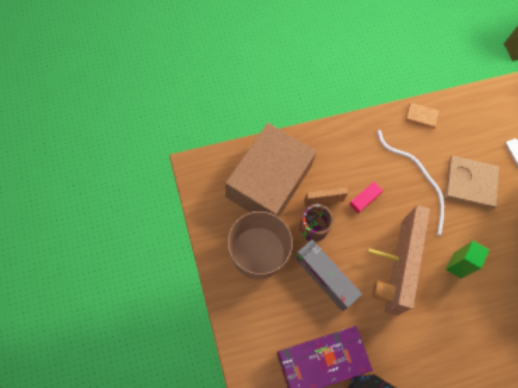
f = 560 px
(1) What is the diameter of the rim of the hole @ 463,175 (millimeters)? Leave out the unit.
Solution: 32
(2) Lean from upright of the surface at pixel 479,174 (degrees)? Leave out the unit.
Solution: 89
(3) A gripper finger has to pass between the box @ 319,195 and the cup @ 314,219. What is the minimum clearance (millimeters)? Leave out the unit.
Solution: 15
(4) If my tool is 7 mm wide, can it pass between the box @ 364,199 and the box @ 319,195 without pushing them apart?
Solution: yes
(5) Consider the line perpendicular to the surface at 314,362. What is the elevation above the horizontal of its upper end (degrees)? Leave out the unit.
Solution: 90
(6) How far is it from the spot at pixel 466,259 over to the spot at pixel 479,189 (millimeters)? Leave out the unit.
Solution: 177
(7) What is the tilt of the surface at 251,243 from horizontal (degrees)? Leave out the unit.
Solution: 0
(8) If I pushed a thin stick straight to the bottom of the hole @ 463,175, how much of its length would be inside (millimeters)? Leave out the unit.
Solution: 5
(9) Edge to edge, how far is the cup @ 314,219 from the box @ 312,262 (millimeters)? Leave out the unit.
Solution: 9
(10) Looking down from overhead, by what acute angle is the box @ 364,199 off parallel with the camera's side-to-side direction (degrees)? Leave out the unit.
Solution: 41
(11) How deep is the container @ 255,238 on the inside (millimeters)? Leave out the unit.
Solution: 73
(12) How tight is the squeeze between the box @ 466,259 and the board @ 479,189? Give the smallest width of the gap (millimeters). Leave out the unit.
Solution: 98
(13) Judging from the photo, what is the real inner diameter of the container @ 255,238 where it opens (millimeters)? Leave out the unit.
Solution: 100
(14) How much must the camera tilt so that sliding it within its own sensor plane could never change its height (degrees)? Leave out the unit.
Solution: 20
